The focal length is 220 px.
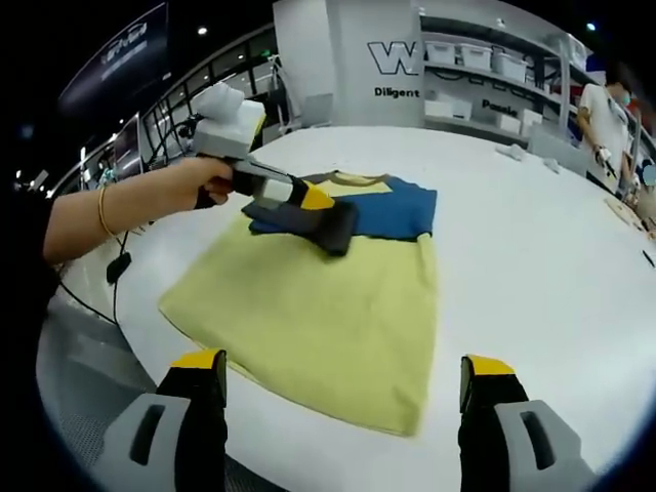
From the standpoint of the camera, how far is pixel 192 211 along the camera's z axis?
465mm

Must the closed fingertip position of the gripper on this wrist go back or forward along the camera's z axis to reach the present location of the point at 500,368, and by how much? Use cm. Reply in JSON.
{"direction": "back", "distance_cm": 5.7}

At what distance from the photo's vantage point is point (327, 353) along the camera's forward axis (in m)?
0.183

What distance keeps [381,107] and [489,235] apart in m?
2.546

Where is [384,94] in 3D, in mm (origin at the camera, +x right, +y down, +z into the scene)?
(541, -1900, 1980)

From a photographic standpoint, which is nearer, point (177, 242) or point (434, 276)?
point (434, 276)

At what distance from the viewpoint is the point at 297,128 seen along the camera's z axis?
7.156 ft

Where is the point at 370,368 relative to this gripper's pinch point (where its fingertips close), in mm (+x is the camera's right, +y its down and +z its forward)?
(16, 41, 40)

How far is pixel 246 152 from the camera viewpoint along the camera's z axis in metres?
0.179

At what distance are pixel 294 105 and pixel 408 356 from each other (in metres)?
2.700

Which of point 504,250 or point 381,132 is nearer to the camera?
point 504,250

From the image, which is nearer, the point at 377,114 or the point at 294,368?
the point at 294,368

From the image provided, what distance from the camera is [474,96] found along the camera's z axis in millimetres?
1586

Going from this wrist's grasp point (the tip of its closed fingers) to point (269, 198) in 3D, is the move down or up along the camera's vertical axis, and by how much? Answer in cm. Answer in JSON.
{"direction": "up", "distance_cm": 11.5}

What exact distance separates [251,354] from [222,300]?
0.296 ft

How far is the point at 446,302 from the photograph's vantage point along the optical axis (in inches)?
8.11

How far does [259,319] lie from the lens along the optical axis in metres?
0.217

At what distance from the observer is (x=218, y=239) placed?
0.339 meters

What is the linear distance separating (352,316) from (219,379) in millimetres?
151

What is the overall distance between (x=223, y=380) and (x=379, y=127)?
108.3 cm

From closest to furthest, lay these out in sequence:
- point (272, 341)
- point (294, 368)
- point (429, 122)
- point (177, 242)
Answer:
point (294, 368) < point (272, 341) < point (177, 242) < point (429, 122)

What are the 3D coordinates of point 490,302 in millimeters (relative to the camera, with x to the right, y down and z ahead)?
(169, 52, 195)

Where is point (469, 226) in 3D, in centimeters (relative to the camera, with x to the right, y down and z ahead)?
(20.6, -4.8, 29.4)

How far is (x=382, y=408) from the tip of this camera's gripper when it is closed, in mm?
71

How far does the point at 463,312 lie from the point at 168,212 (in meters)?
0.325

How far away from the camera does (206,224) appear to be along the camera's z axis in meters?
0.393

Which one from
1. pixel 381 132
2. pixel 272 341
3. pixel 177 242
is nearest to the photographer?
pixel 272 341
